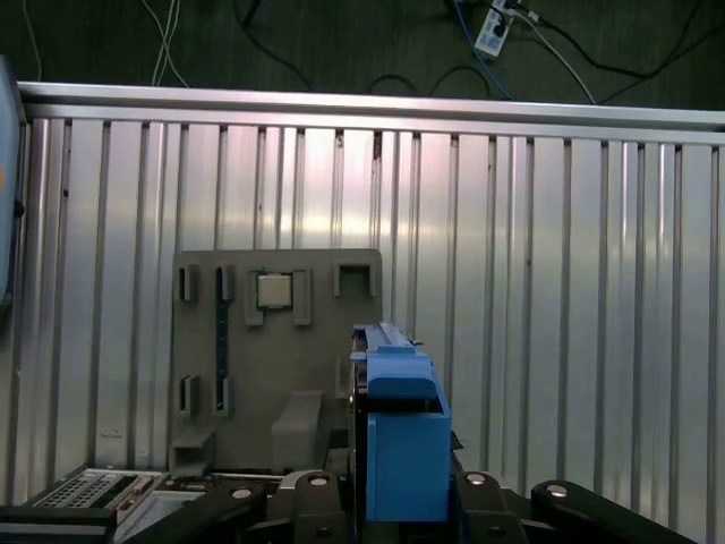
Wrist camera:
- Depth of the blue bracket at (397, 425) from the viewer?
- 11.4 cm
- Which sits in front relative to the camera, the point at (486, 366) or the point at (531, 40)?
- the point at (486, 366)
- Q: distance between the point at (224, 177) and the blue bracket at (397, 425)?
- 40.5 cm
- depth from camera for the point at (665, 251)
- 47.0 cm
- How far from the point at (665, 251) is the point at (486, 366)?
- 22.7 cm
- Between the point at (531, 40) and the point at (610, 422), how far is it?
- 124.8 cm
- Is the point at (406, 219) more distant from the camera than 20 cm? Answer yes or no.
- yes
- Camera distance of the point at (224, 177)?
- 46.3 cm
